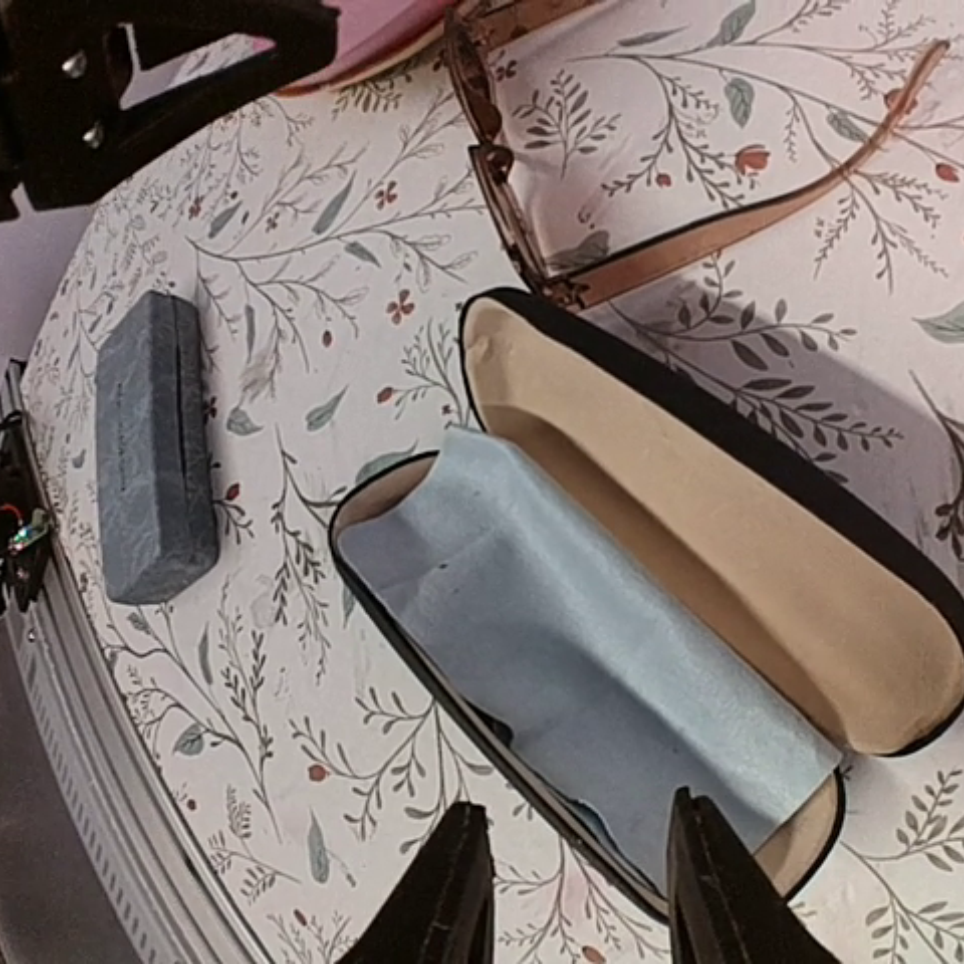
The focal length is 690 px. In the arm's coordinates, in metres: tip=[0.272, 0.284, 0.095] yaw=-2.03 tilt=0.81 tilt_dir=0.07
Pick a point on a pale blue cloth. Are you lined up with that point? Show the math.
Pale blue cloth: pixel (627, 703)
Going straight down, the gripper lands at: (712, 754)
Error right in the picture ≈ -0.021 m
Error up in the picture ≈ 0.013 m
Picture right, in the arm's axes = (cos(yaw), sin(yaw)) = (cos(-2.03), sin(-2.03)) = (-0.443, -0.896)
Picture up, in the arm's axes = (-sin(yaw), cos(yaw)) = (0.896, -0.443)
Move = error right · picture right + error up · picture up = -0.021 · (-0.443, -0.896) + 0.013 · (0.896, -0.443) = (0.021, 0.013) m
Goal = tip + move = (0.272, 0.284) + (0.021, 0.013) = (0.293, 0.297) m
Distance to move = √(0.021² + 0.013²) = 0.025 m
Lined up (within 0.02 m)? 0.025 ≥ 0.02, so no
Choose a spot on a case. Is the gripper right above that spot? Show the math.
Case: pixel (840, 613)
Going straight down, the gripper lands at: (712, 754)
Error right in the picture ≈ 0.033 m
Error up in the picture ≈ 0.032 m
Picture right, in the arm's axes = (cos(yaw), sin(yaw)) = (cos(-2.03), sin(-2.03)) = (-0.443, -0.896)
Picture up, in the arm's axes = (-sin(yaw), cos(yaw)) = (0.896, -0.443)
Move = error right · picture right + error up · picture up = 0.033 · (-0.443, -0.896) + 0.032 · (0.896, -0.443) = (0.014, -0.044) m
Goal = tip + move = (0.272, 0.284) + (0.014, -0.044) = (0.286, 0.240) m
Distance to move = √(0.014² + (-0.044)²) = 0.046 m
Lined up (within 0.02 m)? 0.046 ≥ 0.02, so no
